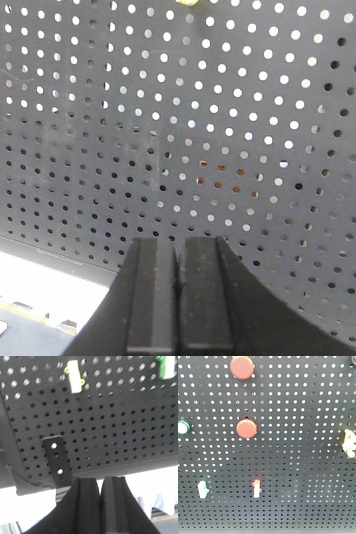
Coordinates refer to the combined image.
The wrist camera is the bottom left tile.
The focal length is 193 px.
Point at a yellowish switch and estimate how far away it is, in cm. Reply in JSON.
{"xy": [74, 380], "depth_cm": 25.4}
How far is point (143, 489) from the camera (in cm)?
32.7
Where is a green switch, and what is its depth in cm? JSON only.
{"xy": [165, 366], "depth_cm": 26.1}
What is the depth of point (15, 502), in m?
0.316
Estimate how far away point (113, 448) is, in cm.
31.4
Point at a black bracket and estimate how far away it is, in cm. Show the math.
Pixel: (57, 459)
Edge pixels: (48, 464), (68, 459)
Apparent span = sqrt((68 - 48)^2 + (464 - 459)^2) = 21 px
Physical span: about 3.1 cm
Depth = focal length * physical span / apparent span = 193 * 3.1 / 21 = 28.5 cm
